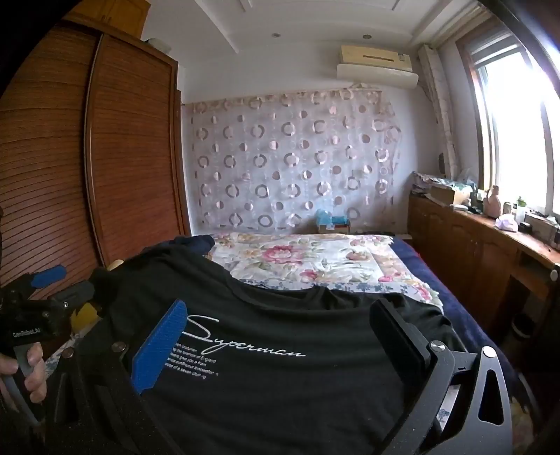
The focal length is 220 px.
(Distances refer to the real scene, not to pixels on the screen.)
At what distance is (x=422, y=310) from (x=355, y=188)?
190.0cm

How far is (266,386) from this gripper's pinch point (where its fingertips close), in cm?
17.3

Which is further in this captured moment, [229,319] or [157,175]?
[157,175]

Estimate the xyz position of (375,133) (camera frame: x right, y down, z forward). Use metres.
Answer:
(0.961, -1.043, 1.807)

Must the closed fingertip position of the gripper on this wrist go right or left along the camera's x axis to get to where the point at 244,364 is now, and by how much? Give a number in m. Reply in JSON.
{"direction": "left", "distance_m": 0.047}

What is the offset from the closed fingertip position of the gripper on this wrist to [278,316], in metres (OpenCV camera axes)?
(-0.001, 0.095, 0.225)

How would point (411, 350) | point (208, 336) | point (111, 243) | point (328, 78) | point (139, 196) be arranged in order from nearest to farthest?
point (411, 350) < point (208, 336) < point (111, 243) < point (139, 196) < point (328, 78)

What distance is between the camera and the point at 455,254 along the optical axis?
1189mm

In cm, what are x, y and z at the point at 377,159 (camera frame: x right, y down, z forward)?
(97.9, -78.8, 188.5)

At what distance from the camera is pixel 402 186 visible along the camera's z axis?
6.351 ft

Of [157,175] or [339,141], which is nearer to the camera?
[157,175]

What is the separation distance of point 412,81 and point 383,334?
97.30 inches

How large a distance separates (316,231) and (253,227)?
65.7 centimetres

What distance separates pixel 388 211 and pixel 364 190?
0.346 meters

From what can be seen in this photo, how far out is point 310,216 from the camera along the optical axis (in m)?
2.183

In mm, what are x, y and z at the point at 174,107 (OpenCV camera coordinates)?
(-703, -898, 1151)

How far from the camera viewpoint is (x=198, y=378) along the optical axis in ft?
0.745

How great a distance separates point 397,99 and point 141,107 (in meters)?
2.249

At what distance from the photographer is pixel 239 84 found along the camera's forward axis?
183.2 cm

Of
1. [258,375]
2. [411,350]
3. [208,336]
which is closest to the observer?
[411,350]

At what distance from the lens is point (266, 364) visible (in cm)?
25.9

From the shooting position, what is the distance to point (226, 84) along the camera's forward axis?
183.9 centimetres

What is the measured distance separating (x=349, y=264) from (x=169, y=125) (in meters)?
1.390

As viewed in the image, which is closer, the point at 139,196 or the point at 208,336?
the point at 208,336

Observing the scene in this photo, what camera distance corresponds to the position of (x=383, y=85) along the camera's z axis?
63.77 inches

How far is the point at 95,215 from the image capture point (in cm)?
66.5

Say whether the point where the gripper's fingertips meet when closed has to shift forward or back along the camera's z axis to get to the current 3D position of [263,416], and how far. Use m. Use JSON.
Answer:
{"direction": "forward", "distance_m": 0.052}
